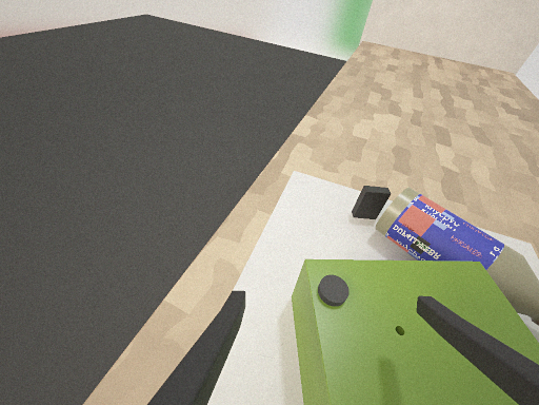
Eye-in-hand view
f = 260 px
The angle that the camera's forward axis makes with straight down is 46°.
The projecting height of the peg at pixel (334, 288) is 6 millimetres.
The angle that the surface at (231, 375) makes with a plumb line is 90°.
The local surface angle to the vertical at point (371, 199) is 0°.
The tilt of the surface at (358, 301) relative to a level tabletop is 0°.
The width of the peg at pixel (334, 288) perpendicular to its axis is 22 millimetres.
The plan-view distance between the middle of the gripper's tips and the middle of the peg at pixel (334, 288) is 31 millimetres.
